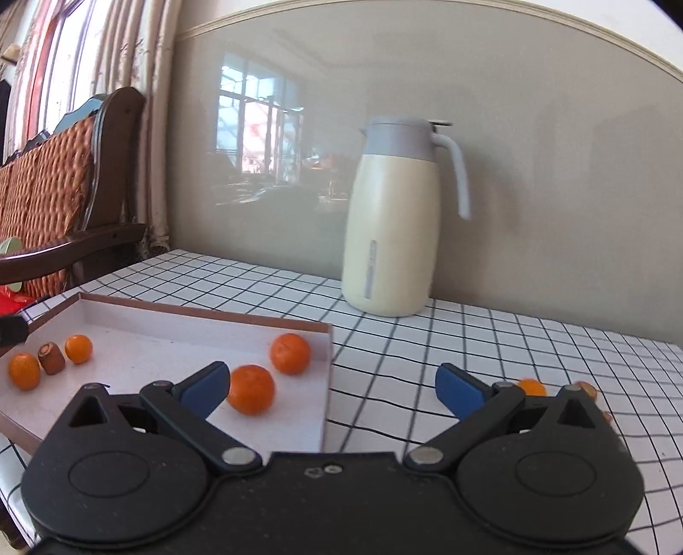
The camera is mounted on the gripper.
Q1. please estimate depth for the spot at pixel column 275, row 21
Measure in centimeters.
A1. 46.6cm

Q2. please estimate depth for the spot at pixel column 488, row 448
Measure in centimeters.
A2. 5.6cm

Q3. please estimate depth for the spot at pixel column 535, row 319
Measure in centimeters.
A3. 44.6cm

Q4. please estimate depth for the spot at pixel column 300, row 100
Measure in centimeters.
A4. 51.2cm

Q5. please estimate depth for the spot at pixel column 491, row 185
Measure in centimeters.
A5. 44.9cm

